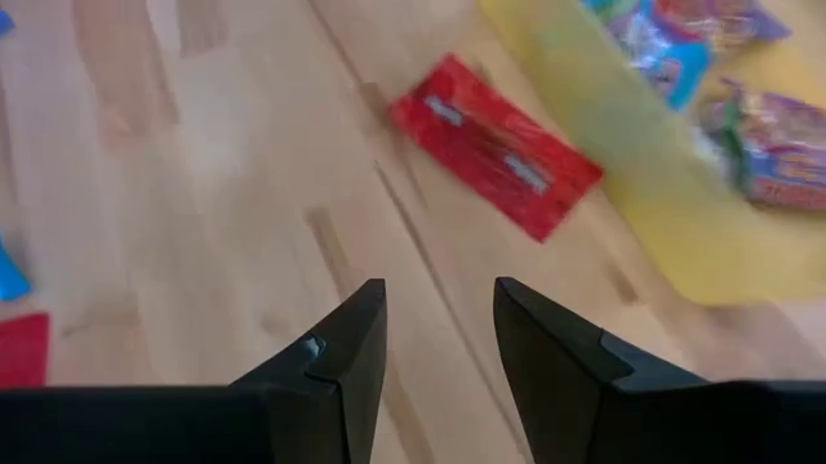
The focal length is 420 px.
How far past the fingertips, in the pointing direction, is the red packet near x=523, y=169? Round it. That'd be 12 cm.
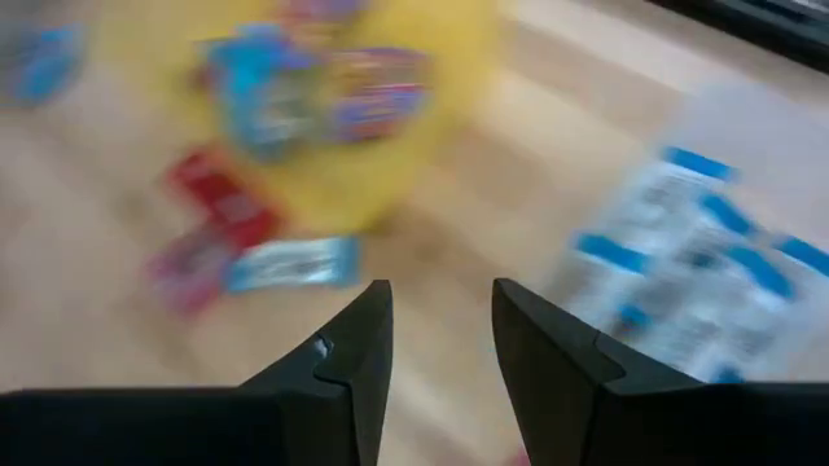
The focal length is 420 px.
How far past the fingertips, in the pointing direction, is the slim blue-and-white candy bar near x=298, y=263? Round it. That'd be 16 cm.
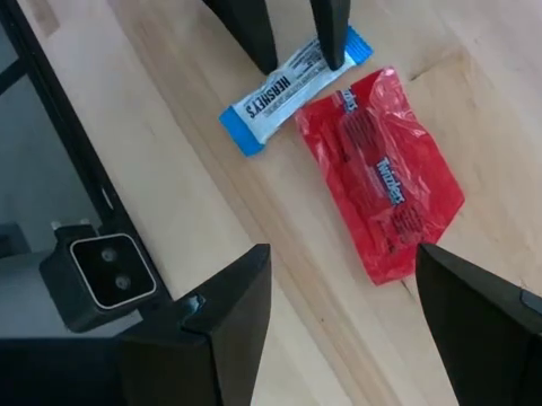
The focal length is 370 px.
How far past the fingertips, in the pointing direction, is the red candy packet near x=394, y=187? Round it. That'd be 9 cm.
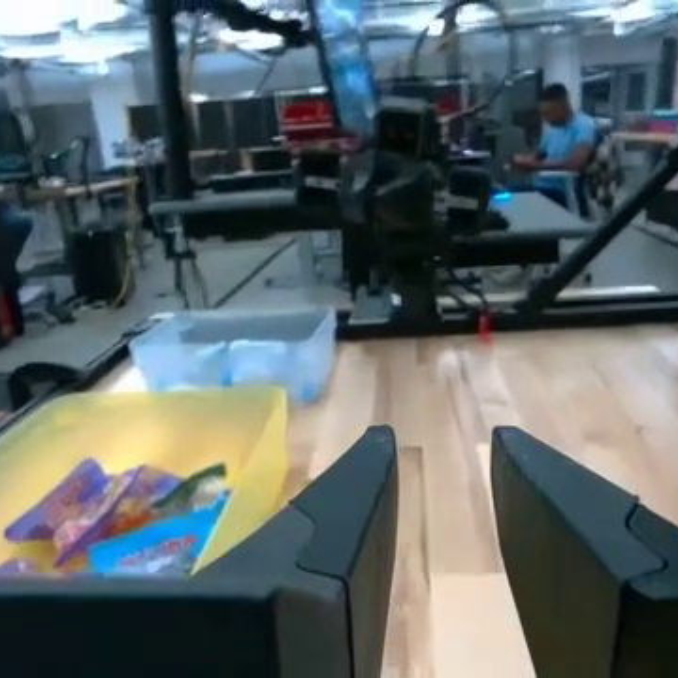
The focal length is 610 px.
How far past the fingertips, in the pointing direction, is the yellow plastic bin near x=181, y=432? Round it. That'd be 33 cm.
